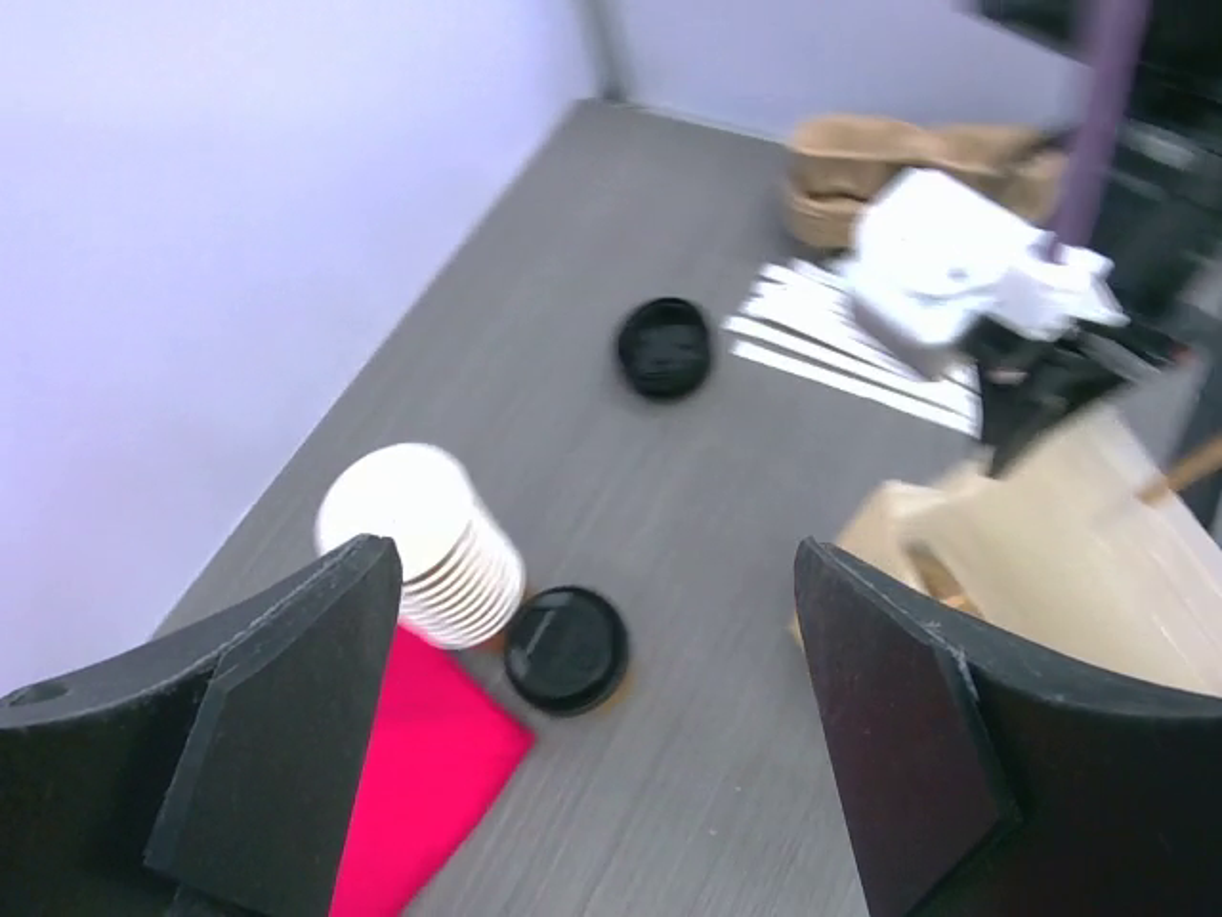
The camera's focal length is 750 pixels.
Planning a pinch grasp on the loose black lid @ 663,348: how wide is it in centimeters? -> roughly 8.6 centimetres
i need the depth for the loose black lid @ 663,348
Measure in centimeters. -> roughly 68.8 centimetres
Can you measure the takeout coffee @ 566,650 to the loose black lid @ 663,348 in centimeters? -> roughly 30.6 centimetres
